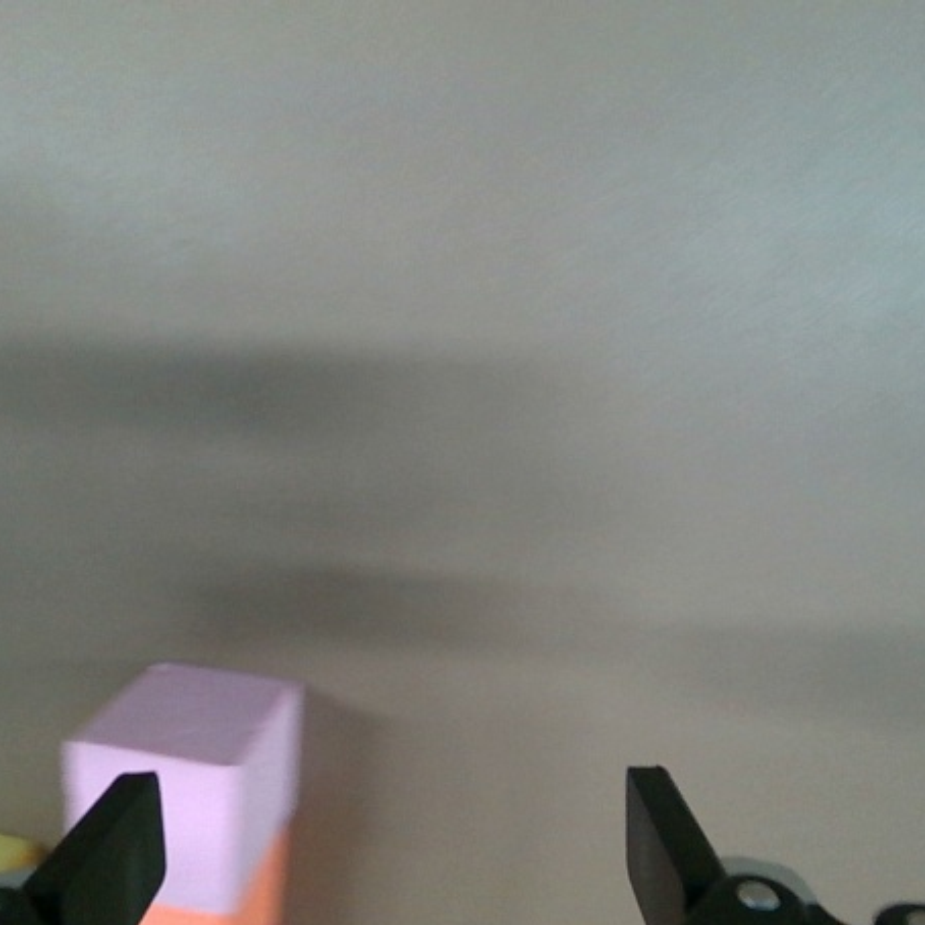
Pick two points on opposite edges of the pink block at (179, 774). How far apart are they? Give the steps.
Actual size ≈ 8.6 cm
Opposite edges: (161, 901), (195, 667)
Apparent size = √((195 − 161)² + (901 − 667)²) = 236 px
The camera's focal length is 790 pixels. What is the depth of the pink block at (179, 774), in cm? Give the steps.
Distance = focal length × actual size / apparent size = 790 × 8.6 / 236 = 28.8 cm
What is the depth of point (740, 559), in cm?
28.2
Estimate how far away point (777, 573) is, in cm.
28.2
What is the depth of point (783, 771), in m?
0.30
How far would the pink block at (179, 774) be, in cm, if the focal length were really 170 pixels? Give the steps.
Distance = focal length × actual size / apparent size = 170 × 8.6 / 236 = 6.2 cm
